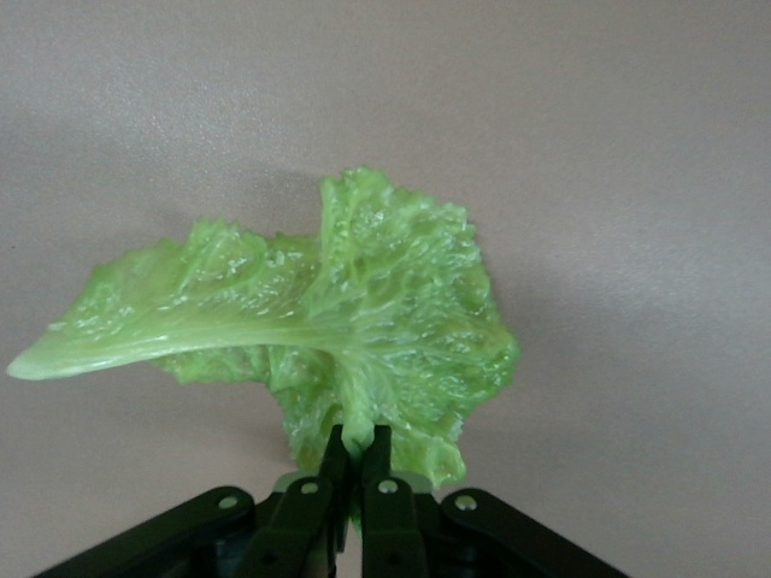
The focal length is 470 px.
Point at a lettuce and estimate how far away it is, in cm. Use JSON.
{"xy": [365, 319], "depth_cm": 14.0}
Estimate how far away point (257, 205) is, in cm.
17.9
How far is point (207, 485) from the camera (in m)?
0.196
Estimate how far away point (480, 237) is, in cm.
18.6
